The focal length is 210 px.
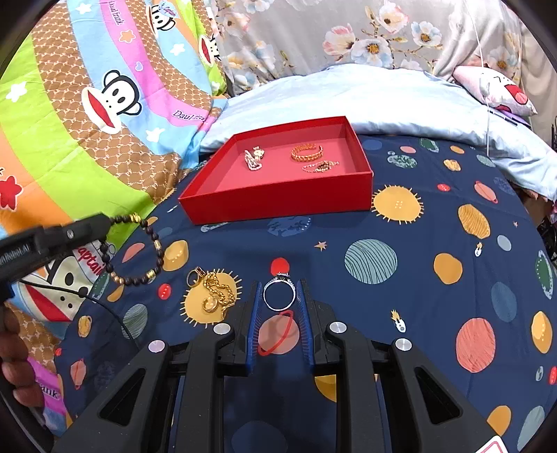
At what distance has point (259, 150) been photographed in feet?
1.330

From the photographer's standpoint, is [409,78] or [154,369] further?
[409,78]

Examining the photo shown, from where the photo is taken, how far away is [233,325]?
0.083m

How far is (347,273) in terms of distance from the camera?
0.607 feet

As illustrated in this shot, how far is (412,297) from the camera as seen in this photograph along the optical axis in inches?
5.96

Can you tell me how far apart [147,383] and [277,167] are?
35.4 centimetres

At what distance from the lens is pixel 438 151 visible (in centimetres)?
30.0

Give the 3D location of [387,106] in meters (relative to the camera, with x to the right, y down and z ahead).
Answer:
(0.268, -0.318, 0.419)

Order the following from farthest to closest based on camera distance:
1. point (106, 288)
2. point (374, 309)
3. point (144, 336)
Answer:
point (106, 288) → point (144, 336) → point (374, 309)

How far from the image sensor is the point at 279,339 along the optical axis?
6.28 inches

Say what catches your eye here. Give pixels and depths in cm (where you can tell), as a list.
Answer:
- small chain [321, 167]
- tray [279, 204]: 24.5 cm
- gold bangle [307, 152]
- floral cover [348, 35]
- bracelet [139, 251]
- navy planet-print sheet [400, 251]: 18.5 cm

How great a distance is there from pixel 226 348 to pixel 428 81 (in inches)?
48.70

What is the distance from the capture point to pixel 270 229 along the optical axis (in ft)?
0.812

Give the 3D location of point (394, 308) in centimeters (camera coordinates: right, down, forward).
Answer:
(9.3, 6.0, 15.0)

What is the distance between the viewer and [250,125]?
0.476 meters

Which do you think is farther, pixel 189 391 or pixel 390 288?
pixel 390 288

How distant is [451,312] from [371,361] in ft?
0.443

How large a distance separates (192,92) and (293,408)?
856 millimetres
